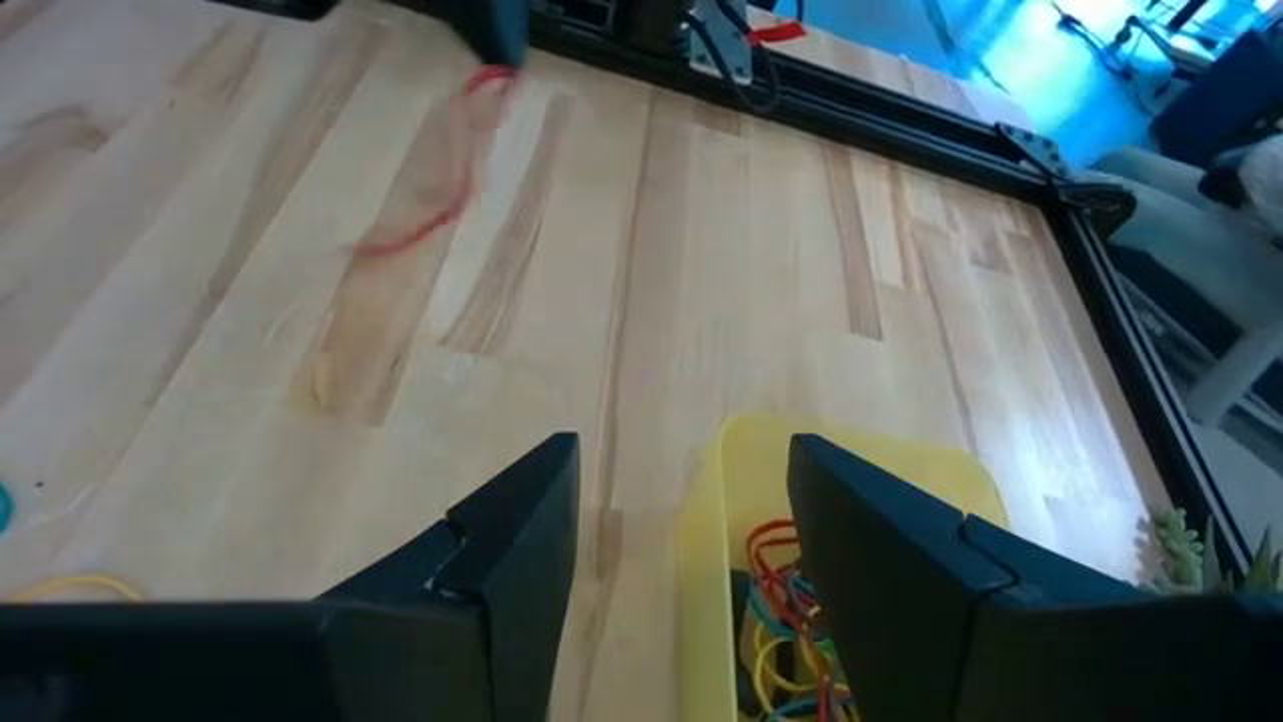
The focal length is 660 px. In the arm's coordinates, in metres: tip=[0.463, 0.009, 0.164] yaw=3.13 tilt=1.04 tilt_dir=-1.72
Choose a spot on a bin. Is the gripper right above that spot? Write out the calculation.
Bin: at (758, 472)
Going straight down, the gripper lands at: (560, 688)
Gap right in the picture ≈ 0.074 m
Gap up in the picture ≈ 0.081 m
Picture right, in the arm's axes = (cos(yaw), sin(yaw)) = (cos(3.13), sin(3.13)) = (-1.000, 0.012)
Picture up, in the arm's axes = (-sin(yaw), cos(yaw)) = (-0.012, -1.000)
Move = gap right × picture right + gap up × picture up = 0.074 × (-1.000, 0.012) + 0.081 × (-0.012, -1.000) = (-0.075, -0.080) m
New position = tip + move = (0.463, 0.009) + (-0.075, -0.080) = (0.388, -0.071) m
Length of the move = √((-0.075)² + (-0.080)²) = 0.110 m
Lined up (within 0.02 m)? 0.110 ≥ 0.02, so no
